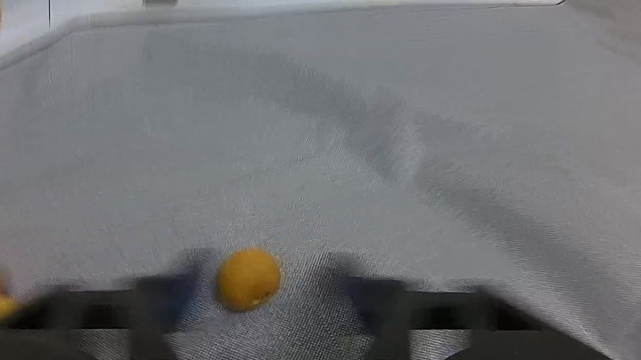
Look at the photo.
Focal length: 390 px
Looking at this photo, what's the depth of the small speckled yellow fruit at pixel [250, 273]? About 14.8 cm.
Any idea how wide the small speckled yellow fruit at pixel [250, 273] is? About 2.7 cm.
